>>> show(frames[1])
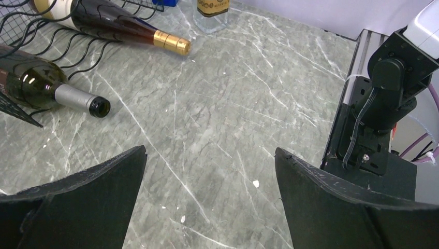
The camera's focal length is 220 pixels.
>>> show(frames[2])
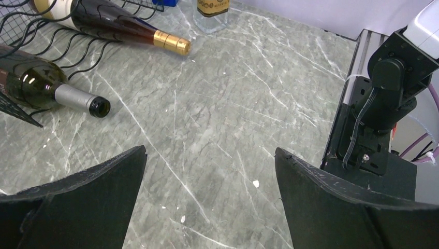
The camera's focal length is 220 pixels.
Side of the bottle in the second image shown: left.
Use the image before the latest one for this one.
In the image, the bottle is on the left.
